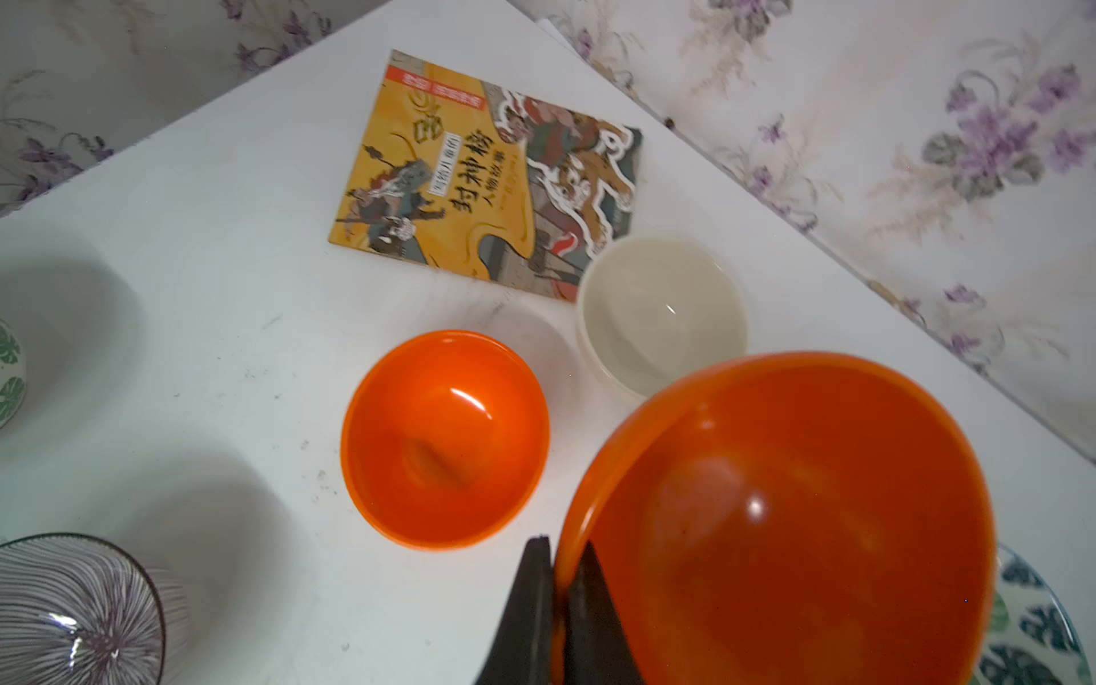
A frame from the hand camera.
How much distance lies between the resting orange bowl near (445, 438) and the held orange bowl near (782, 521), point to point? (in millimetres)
181 millimetres
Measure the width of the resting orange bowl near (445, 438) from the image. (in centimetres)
10.3 centimetres
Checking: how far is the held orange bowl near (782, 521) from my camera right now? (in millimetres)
126 millimetres
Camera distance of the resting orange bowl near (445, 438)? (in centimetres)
23.9 centimetres
